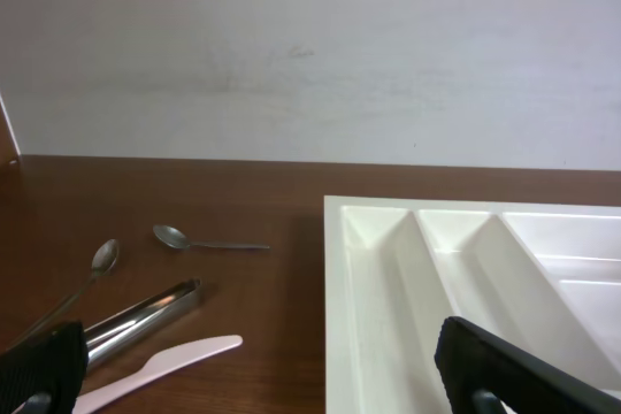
Does the pale utensil at (190,352) appear on the left or right relative to the tool tip?

left

Approach-axis distance from fingertips to the pale utensil at (190,352), please. (Unit: inches) Digits only.

5.7

how far from the spoon at (167,234) are the gripper tips right now
(Unit: inches) Digits only.

13.6

